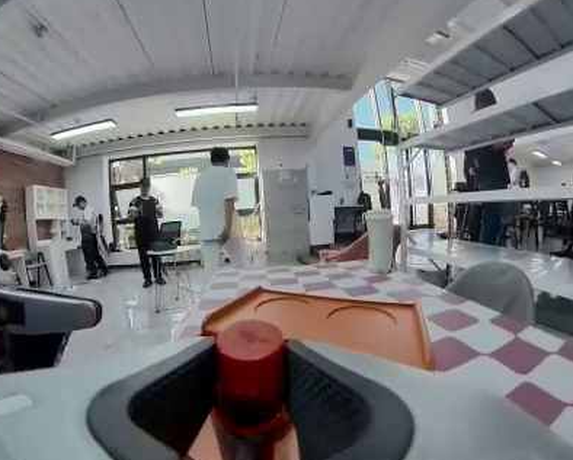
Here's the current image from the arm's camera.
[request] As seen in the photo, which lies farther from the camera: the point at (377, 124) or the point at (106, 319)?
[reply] point at (377, 124)
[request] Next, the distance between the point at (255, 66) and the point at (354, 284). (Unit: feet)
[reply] 9.7
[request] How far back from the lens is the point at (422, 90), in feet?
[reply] 4.8
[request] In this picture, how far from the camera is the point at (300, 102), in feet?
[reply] 11.8
